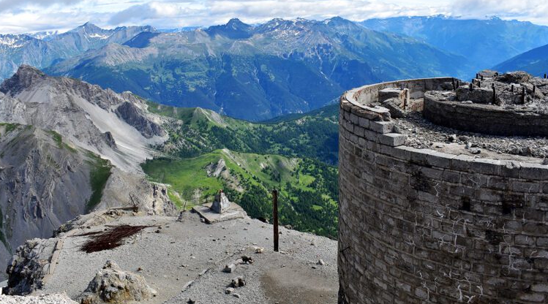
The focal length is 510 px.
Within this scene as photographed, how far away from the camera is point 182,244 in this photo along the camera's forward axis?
41.1 meters

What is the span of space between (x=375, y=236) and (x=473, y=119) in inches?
194

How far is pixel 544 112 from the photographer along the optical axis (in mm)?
15030

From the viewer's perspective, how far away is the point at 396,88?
75.4 feet

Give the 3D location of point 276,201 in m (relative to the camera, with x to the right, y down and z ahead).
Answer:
(0.15, 3.62, 37.55)

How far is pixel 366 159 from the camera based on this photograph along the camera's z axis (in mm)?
14876

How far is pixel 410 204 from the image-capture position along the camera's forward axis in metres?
13.5

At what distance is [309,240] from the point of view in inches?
1684

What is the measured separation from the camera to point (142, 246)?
133ft

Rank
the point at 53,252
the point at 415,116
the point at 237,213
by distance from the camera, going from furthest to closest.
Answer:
the point at 237,213
the point at 53,252
the point at 415,116

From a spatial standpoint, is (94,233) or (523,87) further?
(94,233)

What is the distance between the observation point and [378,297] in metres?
15.2

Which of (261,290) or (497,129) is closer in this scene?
(497,129)

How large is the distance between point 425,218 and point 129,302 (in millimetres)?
21221

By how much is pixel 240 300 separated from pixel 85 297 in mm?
9247

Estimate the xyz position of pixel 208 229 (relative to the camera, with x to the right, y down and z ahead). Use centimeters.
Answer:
(-586, 686, 4537)

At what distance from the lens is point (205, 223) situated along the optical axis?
153 ft

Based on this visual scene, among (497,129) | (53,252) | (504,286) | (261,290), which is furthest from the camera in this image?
(53,252)

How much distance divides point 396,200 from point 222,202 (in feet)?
120

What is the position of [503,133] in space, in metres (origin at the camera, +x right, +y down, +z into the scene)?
(6.87, -0.56, 15.55)

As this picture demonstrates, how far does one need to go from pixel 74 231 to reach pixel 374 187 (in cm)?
3874

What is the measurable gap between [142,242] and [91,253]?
3.97 metres

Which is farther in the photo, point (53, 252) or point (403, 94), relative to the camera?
point (53, 252)
